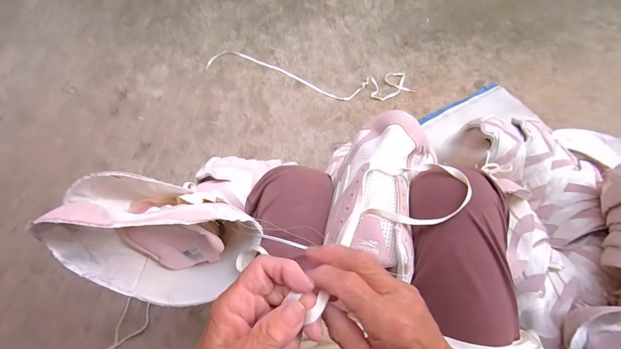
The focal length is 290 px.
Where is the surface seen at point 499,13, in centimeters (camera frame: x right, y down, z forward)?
(66.9, -57.2, 101.5)

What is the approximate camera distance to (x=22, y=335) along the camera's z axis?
74.9 centimetres

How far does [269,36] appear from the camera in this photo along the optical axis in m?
1.052

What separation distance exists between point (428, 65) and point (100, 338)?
1231 mm

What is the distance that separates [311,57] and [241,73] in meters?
0.251

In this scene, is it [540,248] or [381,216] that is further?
[540,248]

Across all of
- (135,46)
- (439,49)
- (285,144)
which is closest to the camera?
(285,144)

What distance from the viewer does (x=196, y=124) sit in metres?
0.921

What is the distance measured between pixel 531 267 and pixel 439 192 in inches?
14.67

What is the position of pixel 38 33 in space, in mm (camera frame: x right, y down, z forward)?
(-1089, -565, 1146)

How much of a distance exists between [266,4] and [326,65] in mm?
387

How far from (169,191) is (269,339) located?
0.220 metres

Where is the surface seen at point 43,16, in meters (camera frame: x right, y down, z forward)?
(-1.107, -0.656, 1.185)

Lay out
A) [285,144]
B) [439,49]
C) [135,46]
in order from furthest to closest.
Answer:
[135,46] → [439,49] → [285,144]

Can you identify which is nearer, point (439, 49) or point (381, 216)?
point (381, 216)

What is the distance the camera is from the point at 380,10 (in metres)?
1.062

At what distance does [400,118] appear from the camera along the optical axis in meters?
0.365

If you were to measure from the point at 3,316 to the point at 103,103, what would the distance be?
670mm

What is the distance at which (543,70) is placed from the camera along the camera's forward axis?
2.996 ft

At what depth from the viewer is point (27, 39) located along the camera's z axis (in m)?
1.140

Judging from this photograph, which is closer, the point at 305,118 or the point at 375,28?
the point at 305,118

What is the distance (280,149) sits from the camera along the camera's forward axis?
86.9 cm

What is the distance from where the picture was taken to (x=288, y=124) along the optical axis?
90.4cm
